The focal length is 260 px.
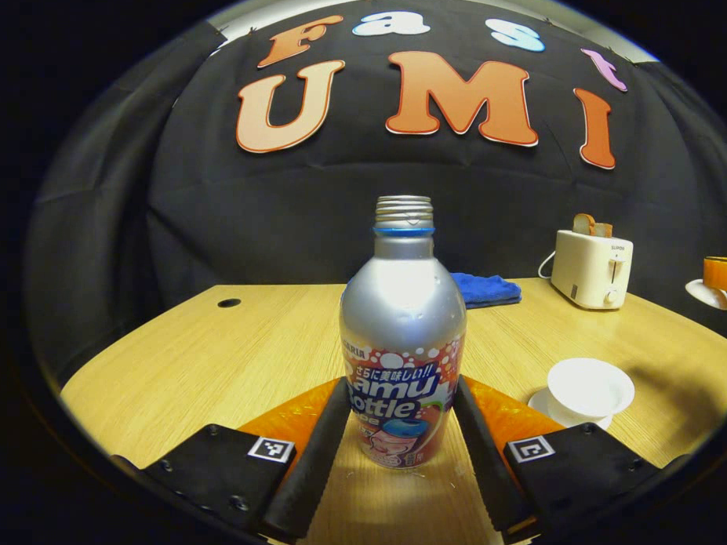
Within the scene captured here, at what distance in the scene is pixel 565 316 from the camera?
333 mm

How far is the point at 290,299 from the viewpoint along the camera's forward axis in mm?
507

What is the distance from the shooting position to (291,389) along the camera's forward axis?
22.6 centimetres

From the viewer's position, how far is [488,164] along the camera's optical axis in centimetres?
45.4

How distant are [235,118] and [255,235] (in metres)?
0.388

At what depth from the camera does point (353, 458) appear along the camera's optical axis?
0.450 ft

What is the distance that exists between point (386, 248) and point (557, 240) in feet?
2.013

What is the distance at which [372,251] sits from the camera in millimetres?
565

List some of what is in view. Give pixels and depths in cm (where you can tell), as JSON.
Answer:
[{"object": "tabletop", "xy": [223, 358], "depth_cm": 27.7}, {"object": "water bottle", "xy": [402, 335]}, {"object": "open teacup", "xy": [589, 388]}]

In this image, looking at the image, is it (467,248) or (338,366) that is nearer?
(338,366)

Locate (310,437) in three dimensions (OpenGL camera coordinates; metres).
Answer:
(-0.024, -0.075, -0.079)

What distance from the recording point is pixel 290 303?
486mm

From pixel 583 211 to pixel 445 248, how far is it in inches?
16.19

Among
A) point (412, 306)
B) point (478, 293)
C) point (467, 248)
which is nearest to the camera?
point (412, 306)

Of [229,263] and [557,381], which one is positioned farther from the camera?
[229,263]

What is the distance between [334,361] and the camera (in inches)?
10.99

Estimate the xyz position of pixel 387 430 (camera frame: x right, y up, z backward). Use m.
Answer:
(0.010, -0.094, -0.106)

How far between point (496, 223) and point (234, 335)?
59.0 centimetres
